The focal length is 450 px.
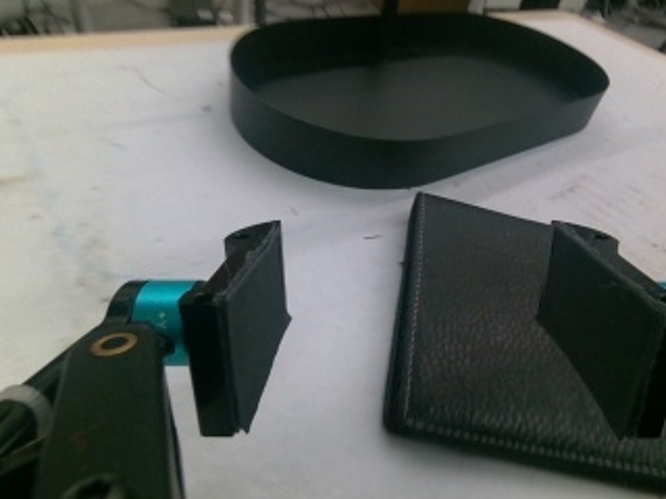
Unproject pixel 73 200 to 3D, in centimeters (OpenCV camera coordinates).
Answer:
(-11.0, -2.1, 20.3)

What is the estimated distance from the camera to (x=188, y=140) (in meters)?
0.245

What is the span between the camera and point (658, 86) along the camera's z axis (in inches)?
16.37

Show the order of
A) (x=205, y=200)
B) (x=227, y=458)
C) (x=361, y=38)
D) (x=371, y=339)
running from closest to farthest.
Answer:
(x=227, y=458), (x=371, y=339), (x=205, y=200), (x=361, y=38)

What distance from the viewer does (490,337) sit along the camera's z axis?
16.1cm

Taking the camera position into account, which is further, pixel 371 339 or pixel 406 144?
pixel 406 144

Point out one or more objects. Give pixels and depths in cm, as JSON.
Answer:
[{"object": "black leather wallet", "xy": [515, 344], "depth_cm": 16.0}]

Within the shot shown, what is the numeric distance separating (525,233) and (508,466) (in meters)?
0.108

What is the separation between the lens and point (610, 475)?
0.437 ft

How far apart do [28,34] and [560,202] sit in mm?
1853

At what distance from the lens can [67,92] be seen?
0.264 m

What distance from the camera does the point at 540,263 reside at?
0.193 m

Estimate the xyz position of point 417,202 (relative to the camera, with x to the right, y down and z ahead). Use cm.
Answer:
(4.1, -2.2, 21.3)

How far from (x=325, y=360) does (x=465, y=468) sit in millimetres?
57

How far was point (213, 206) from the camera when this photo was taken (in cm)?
21.0

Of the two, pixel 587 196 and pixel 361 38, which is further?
pixel 361 38

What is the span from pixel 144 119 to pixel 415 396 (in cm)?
20.5

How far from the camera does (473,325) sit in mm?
164
